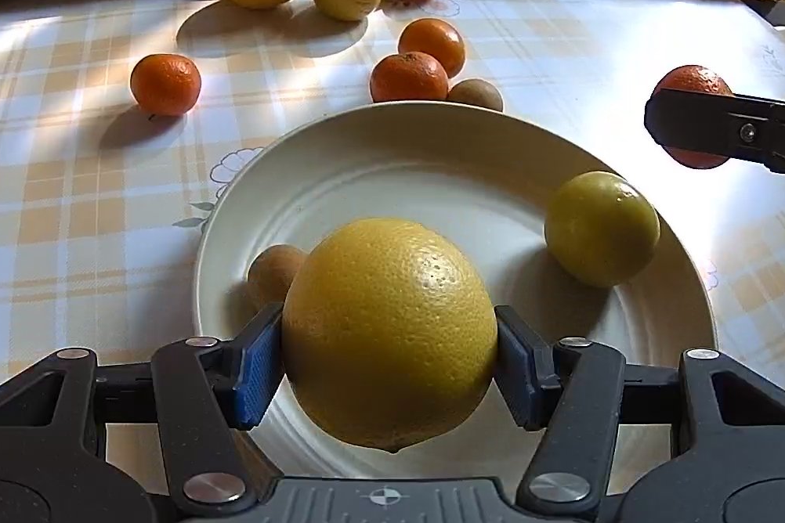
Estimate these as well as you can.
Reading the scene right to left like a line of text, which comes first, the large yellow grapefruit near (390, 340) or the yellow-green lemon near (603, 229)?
the yellow-green lemon
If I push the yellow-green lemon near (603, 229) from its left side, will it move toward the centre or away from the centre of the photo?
away from the centre
